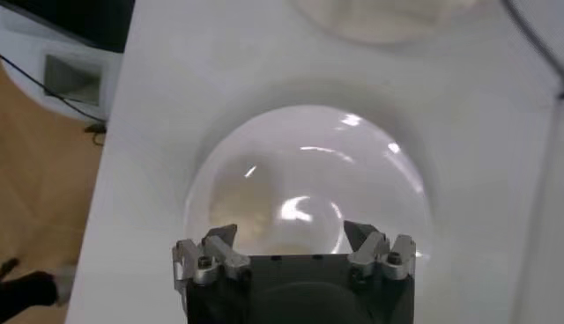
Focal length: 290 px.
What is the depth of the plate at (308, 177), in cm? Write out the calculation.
True size ≈ 29.1 cm
Edges: (195, 178), (422, 183)
Apparent size = √((422 - 195)² + (183 - 178)²) = 227 px
Depth = focal length · true size / apparent size = 290 · 29.1 / 227 = 37.2 cm
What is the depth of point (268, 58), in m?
0.389
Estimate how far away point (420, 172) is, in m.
0.401
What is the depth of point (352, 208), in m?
0.391
